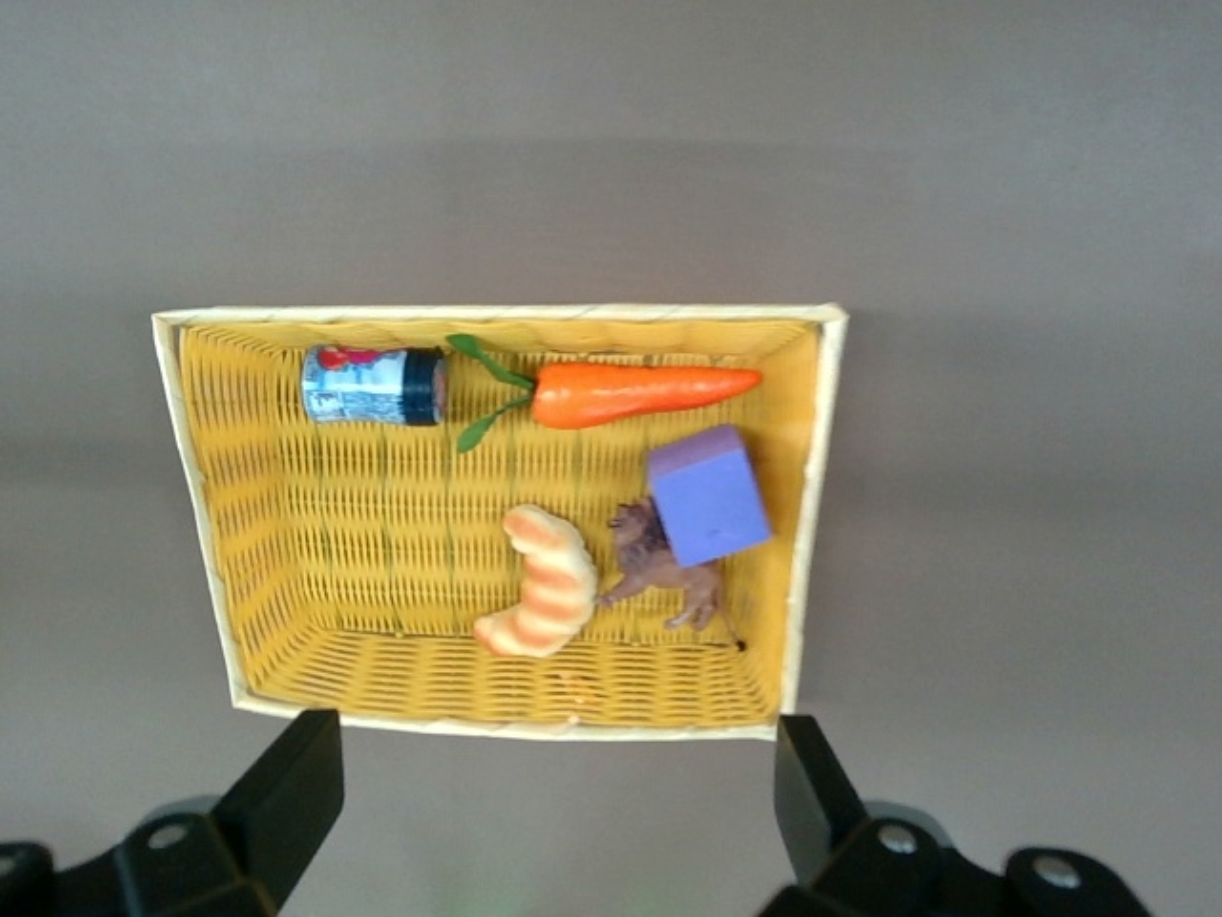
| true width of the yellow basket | 15.2in |
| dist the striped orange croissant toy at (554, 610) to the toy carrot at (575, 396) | 5.8in |
